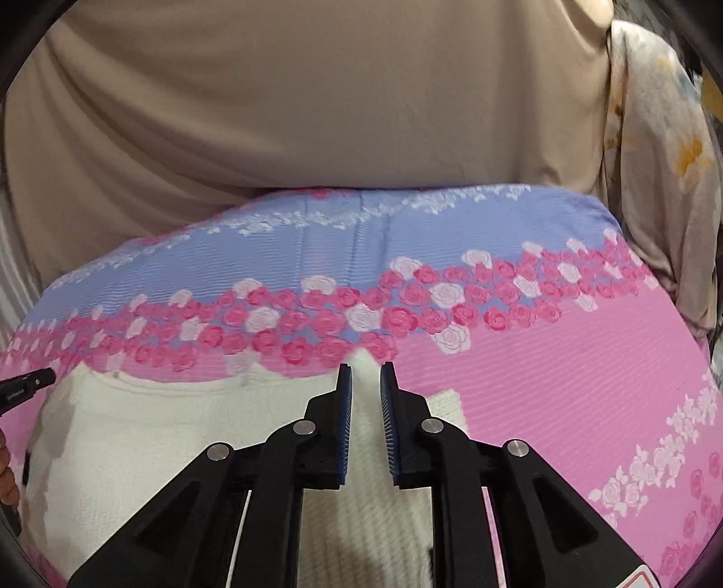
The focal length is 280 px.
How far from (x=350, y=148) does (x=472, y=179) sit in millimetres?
228

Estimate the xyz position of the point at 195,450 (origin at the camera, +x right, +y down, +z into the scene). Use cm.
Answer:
(-13.5, 11.7, 17.3)

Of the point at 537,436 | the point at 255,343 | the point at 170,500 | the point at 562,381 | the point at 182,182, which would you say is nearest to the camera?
the point at 170,500

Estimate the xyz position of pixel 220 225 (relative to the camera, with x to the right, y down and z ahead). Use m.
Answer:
(-0.238, -0.132, 0.412)

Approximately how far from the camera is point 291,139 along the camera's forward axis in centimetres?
38.5

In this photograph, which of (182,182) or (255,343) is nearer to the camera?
(255,343)

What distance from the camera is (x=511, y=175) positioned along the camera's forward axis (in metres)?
0.438

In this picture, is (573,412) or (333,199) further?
(333,199)

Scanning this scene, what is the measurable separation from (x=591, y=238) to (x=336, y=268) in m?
0.425

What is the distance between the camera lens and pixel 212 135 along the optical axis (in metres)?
0.350

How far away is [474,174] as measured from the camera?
0.445 meters

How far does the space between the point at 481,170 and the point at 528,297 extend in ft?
0.934

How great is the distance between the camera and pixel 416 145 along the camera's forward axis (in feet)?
1.355

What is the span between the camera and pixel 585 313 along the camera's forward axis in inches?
10.17

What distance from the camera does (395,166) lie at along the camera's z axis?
1.444 ft

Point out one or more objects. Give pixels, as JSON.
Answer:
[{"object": "pale floral cloth", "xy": [655, 136]}]

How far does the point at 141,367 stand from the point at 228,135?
36.9 cm

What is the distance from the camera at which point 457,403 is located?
7.15 inches
